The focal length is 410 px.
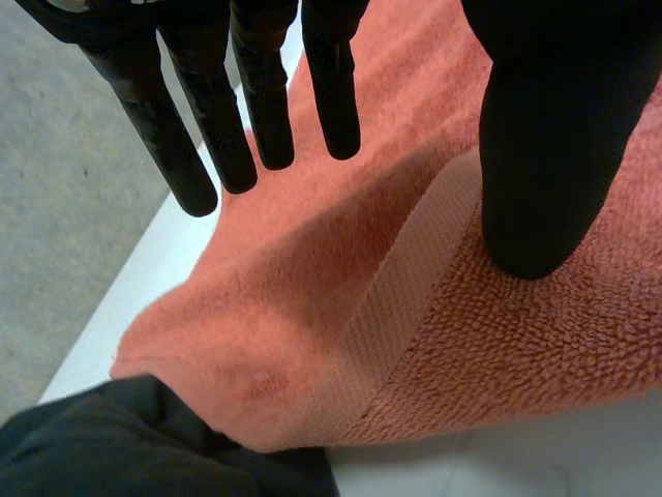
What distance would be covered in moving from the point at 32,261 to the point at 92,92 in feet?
0.737

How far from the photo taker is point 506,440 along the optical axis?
0.114 meters

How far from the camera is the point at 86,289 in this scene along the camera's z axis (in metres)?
0.538

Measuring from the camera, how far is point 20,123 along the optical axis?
0.474 meters

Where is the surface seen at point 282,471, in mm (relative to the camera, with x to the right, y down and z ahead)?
(-18, 79, 146)

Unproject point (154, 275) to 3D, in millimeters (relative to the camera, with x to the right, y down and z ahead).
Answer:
(-188, 25, 428)

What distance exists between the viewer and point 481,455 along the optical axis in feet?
0.380

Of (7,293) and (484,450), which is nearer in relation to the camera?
(484,450)

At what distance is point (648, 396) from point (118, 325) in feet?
1.520

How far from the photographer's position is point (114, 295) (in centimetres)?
51.8

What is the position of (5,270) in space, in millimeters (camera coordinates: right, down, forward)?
(-394, 23, 485)

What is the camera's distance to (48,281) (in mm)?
512

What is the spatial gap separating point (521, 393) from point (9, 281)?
586mm

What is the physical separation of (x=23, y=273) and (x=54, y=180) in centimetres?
12.1

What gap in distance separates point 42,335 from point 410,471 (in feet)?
1.826

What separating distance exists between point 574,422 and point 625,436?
11mm

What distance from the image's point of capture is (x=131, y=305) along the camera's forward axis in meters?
0.439

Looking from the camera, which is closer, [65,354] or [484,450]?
[484,450]

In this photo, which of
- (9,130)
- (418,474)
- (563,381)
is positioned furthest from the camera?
(9,130)

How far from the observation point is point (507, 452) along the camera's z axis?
0.367 feet

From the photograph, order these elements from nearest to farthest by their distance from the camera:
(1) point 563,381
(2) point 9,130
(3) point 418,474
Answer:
(1) point 563,381
(3) point 418,474
(2) point 9,130

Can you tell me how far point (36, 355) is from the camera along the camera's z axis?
0.516 metres

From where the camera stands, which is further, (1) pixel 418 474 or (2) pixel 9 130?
(2) pixel 9 130
